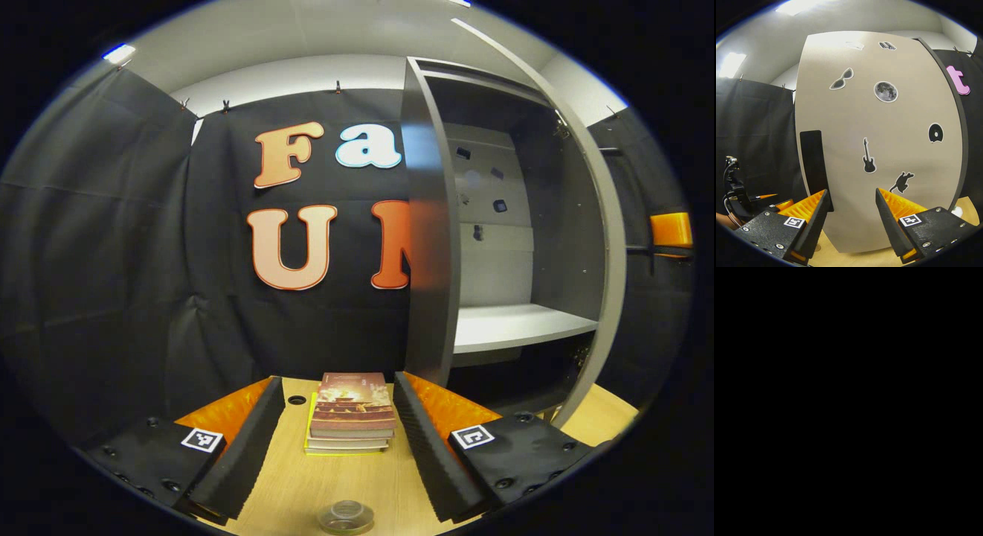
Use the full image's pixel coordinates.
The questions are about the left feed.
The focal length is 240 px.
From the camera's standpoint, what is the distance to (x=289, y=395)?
623mm

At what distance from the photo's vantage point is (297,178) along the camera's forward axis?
74.1cm

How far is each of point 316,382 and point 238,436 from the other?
2.530 feet

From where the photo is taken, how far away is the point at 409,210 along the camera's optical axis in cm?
69.2

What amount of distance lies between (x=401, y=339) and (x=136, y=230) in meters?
0.960

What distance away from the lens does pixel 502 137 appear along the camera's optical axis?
556 mm

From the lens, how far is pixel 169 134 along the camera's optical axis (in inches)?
21.96

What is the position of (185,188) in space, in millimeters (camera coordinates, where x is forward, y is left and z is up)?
(707, 671, 363)

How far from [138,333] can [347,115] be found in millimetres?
1150

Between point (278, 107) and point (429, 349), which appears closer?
point (429, 349)

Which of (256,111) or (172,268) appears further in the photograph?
(256,111)

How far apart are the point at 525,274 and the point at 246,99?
141.1 centimetres

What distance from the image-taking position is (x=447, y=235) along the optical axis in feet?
1.050

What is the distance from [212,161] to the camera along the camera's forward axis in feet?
2.400

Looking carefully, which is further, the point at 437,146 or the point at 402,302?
the point at 402,302

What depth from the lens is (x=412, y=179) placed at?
0.541m

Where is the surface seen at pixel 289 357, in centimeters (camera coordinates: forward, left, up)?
(79.5, 24.3, -37.8)
